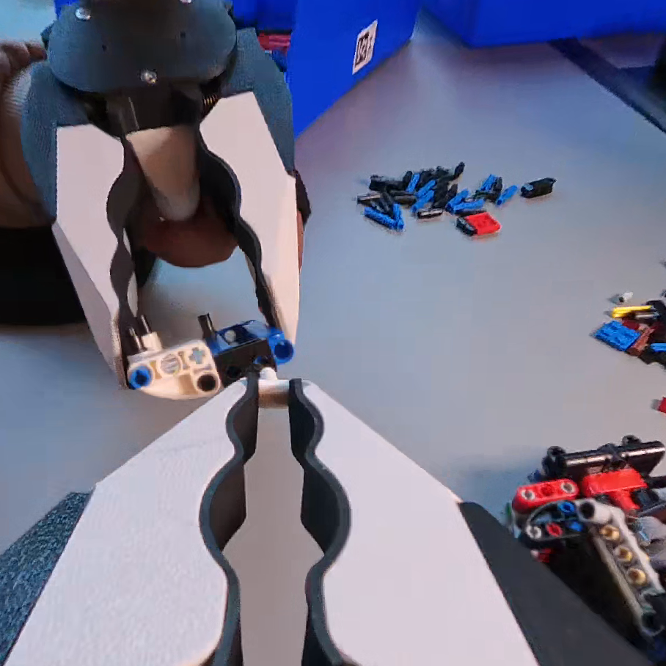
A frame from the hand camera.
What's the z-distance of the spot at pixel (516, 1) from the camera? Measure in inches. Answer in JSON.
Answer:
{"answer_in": 25.0}
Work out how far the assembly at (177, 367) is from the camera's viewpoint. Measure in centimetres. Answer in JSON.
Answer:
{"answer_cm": 16.0}
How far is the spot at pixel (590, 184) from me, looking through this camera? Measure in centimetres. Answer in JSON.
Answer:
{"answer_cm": 46.2}
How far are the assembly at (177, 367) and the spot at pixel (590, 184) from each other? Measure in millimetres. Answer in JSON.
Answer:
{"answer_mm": 388}
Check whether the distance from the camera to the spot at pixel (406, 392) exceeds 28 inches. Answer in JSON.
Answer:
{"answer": false}
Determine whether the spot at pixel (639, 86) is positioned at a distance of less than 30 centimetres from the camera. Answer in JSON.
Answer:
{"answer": false}
